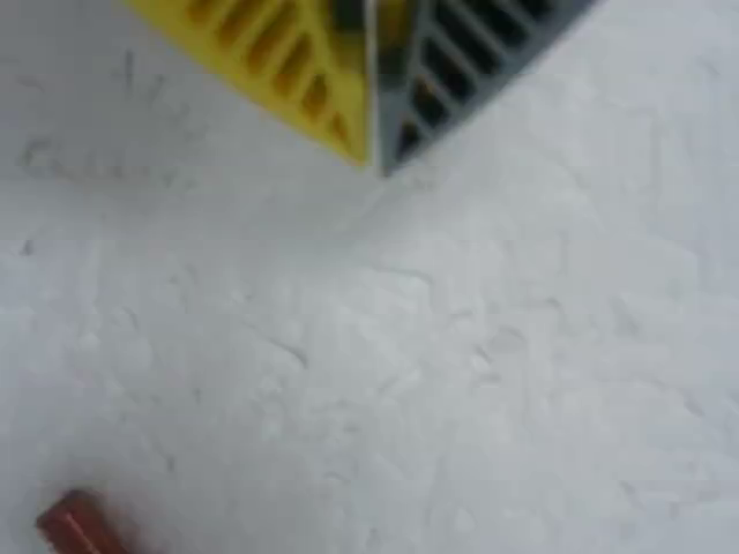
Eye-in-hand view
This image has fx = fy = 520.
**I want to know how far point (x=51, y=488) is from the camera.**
roughly 16.2cm

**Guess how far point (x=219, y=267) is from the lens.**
roughly 15.8cm

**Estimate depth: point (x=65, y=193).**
roughly 15.8cm

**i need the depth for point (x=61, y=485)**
roughly 16.1cm

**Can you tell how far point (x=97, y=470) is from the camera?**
roughly 16.1cm

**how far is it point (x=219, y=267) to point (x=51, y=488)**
roughly 8.7cm

